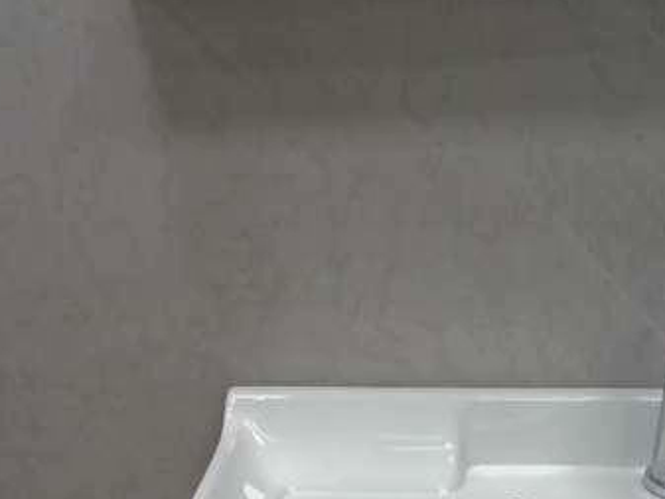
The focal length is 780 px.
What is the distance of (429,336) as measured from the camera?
71.5 cm

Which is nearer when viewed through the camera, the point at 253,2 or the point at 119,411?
the point at 253,2

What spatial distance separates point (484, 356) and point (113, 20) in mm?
440

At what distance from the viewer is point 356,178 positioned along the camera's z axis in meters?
0.694

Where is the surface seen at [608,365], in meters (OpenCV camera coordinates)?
(0.251, 0.107, 0.715)

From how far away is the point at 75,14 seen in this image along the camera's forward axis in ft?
2.235

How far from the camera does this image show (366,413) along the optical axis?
0.697 meters

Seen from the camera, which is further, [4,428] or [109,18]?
[4,428]

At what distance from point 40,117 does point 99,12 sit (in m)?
0.105

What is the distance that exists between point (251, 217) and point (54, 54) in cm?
22.2

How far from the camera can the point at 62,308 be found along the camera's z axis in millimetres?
723

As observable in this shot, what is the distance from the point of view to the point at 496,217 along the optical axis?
0.697m

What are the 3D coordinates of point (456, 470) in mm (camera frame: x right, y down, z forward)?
(110, 195, 675)

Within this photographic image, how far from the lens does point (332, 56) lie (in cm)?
67.9

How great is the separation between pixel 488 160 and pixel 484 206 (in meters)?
0.039

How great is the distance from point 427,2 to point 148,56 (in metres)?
0.238

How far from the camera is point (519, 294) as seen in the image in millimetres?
707

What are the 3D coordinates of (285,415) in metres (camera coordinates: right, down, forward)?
(-0.043, 0.152, 0.698)

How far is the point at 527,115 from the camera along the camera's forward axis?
0.682 m

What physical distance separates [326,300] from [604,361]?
0.259 m
